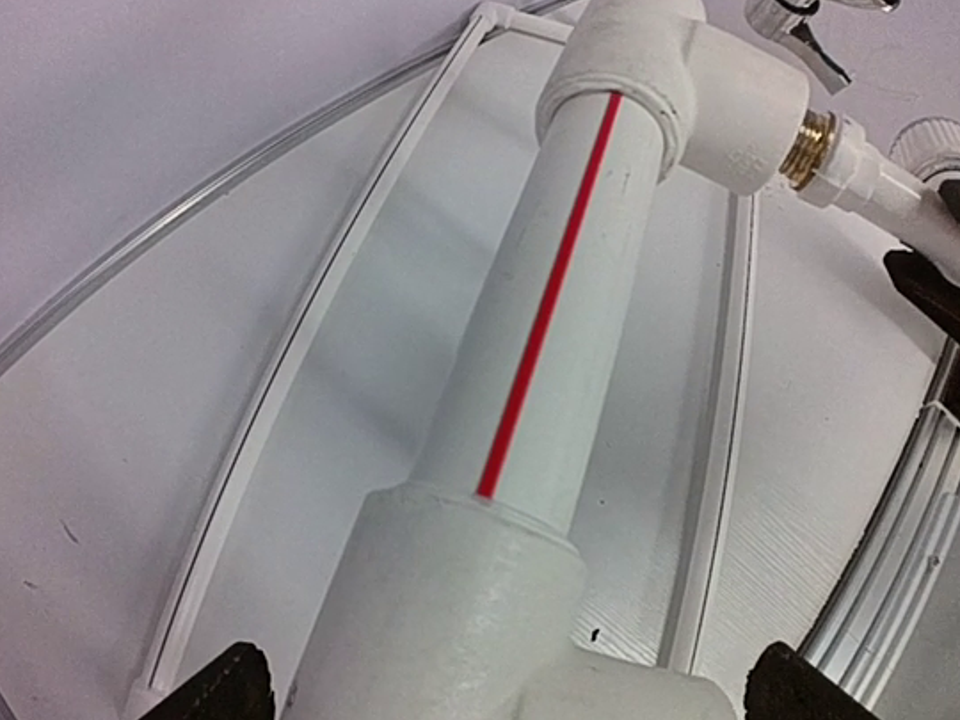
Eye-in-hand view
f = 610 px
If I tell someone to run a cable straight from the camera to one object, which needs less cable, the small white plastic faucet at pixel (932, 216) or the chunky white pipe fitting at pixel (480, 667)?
The chunky white pipe fitting.
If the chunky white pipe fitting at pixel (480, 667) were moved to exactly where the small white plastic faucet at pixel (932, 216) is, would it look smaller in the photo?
Yes.
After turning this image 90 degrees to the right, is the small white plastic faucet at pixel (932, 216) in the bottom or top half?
Bottom.
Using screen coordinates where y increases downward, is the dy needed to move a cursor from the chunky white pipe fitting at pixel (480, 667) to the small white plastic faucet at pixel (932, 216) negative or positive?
Negative.
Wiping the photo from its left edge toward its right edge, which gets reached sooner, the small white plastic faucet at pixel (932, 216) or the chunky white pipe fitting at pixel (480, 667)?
The chunky white pipe fitting.
